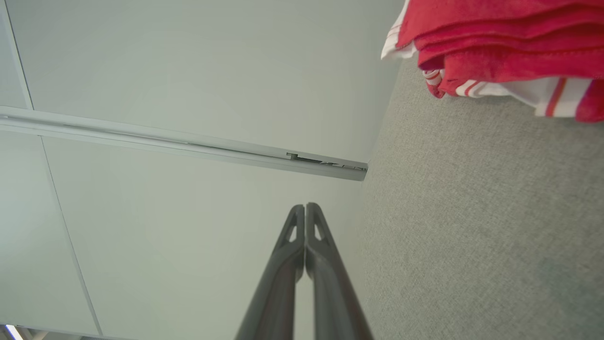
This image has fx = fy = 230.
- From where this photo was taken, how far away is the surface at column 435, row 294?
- 0.197 m, roughly.
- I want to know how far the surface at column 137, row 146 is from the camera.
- Estimated at 0.682 m.
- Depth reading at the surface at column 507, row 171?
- Looks like 0.152 m.
